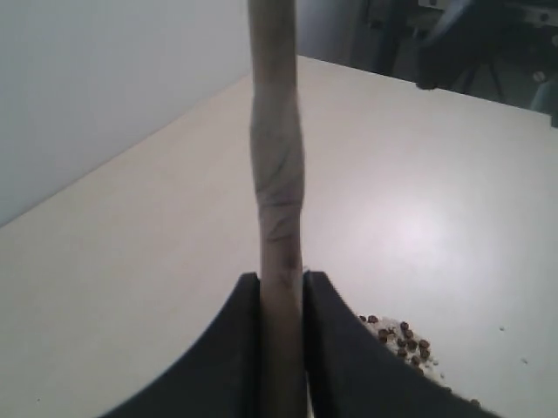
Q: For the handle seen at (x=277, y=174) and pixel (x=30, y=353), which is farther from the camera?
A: Pixel (x=30, y=353).
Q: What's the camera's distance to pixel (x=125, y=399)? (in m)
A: 0.307 metres.
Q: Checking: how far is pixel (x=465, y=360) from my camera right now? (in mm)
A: 362 millimetres.
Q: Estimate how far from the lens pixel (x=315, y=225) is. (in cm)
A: 48.3 centimetres.
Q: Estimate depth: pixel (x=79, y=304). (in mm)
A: 368 millimetres.
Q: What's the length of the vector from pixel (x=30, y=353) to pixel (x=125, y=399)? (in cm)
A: 8.4 centimetres.
